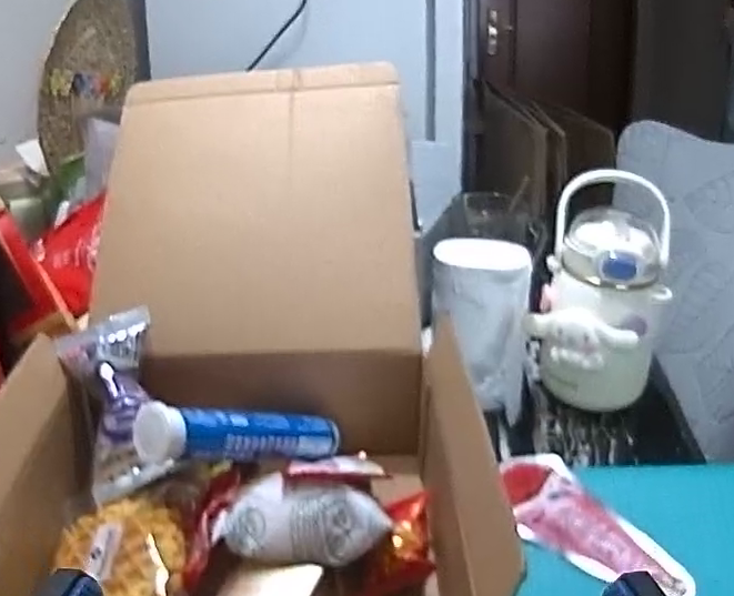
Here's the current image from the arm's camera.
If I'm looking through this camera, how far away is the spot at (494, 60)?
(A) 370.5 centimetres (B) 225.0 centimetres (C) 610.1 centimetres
A
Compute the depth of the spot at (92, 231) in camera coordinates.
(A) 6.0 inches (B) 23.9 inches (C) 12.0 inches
B
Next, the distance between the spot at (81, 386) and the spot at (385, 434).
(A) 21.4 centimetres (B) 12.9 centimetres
A
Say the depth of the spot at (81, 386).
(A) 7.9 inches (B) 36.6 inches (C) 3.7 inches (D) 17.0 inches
D
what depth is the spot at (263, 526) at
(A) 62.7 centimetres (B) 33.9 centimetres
B
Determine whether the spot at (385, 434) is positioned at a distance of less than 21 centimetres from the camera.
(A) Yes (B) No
B
